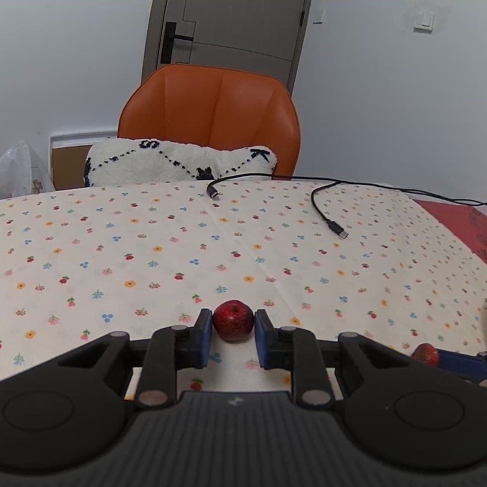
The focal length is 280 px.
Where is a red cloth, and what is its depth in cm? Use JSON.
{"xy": [462, 224], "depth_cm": 45.5}
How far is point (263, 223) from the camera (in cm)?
29.0
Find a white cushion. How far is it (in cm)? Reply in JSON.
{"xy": [178, 165], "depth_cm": 63.1}
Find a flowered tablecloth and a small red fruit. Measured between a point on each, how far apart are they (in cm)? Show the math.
Flowered tablecloth: at (163, 254), depth ≈ 22.2 cm
Small red fruit: at (233, 324), depth ≈ 15.4 cm
Gap in the image plane ≈ 6.9 cm
Depth gap = 22.2 - 15.4 = 6.8 cm
Distance = √(gap in the image plane² + depth gap²) = √(6.9² + 6.8²) = 9.7 cm
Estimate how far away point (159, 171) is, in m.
0.609
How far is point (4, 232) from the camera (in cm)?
20.5
